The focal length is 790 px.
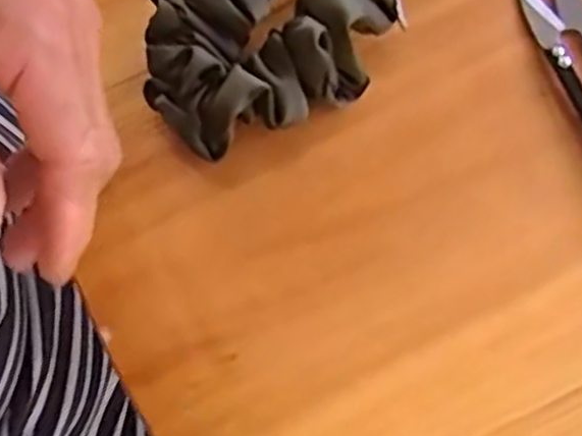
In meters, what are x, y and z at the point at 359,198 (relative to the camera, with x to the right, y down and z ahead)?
(0.025, -0.007, 0.298)

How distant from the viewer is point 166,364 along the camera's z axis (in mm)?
281

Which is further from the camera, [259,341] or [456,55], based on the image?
[456,55]

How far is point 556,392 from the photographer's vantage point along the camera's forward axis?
0.28 m

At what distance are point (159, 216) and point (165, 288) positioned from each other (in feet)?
0.10

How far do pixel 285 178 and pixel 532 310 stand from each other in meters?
0.10

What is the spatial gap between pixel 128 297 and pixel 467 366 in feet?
0.41

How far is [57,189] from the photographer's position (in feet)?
0.68

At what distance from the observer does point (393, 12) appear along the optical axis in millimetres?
303

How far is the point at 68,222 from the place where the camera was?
0.21 metres

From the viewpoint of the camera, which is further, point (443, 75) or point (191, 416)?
point (443, 75)

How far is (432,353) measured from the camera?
0.28 meters

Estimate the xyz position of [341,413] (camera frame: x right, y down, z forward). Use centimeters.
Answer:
(1.8, 6.9, 27.7)

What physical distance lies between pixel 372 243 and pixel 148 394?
0.322 feet

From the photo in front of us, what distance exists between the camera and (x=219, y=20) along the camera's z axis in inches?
11.36

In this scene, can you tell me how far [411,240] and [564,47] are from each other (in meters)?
0.10

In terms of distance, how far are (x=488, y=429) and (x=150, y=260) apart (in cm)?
13.4

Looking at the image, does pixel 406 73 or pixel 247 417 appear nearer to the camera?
pixel 247 417

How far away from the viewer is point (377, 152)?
0.30 m

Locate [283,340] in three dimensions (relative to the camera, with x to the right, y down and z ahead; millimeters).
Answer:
(-3, 45, 286)

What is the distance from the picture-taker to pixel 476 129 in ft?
1.01
